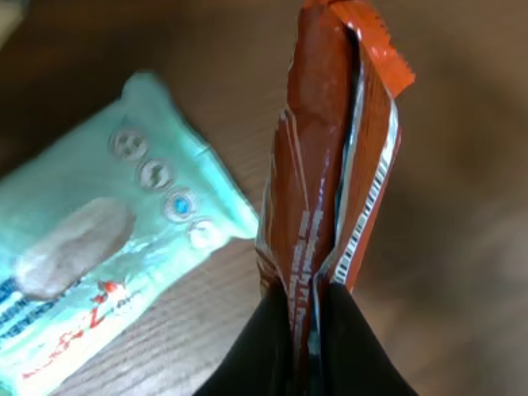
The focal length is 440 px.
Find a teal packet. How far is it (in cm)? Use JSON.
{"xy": [130, 170], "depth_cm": 16.1}
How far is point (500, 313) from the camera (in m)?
0.281
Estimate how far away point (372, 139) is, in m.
0.104
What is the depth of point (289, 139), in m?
0.100
